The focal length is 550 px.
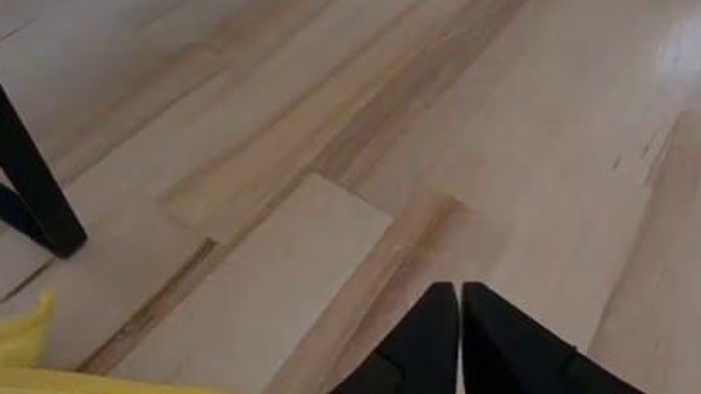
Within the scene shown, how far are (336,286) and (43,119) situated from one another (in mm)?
148

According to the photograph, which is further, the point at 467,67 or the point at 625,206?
the point at 467,67

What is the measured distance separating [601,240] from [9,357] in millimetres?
224

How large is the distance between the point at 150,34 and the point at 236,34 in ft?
0.138

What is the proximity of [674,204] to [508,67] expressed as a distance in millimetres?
115

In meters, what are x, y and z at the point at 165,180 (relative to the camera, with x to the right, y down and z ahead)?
(-0.076, -0.006, 0.238)

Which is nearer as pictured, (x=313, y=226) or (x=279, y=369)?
(x=279, y=369)

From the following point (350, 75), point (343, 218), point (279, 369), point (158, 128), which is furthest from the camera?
point (350, 75)

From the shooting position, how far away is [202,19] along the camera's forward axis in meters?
0.302

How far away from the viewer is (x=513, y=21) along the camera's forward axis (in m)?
0.328

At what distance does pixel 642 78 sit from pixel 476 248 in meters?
0.169

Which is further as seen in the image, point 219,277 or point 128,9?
point 128,9

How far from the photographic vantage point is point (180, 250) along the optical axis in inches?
8.63

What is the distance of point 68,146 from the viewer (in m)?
0.245

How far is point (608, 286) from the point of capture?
222 mm

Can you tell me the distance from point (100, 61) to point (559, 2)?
0.879 ft

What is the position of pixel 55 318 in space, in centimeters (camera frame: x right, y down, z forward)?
(-10.1, 4.2, 20.0)

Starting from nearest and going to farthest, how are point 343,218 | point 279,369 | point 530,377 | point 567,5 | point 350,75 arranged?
point 530,377 < point 279,369 < point 343,218 < point 350,75 < point 567,5

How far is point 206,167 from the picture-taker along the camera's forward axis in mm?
244

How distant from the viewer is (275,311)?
0.206m

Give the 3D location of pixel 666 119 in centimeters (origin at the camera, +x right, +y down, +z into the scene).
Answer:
(17.5, -4.3, 28.8)

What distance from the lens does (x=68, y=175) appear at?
237 millimetres

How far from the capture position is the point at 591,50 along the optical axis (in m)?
0.318
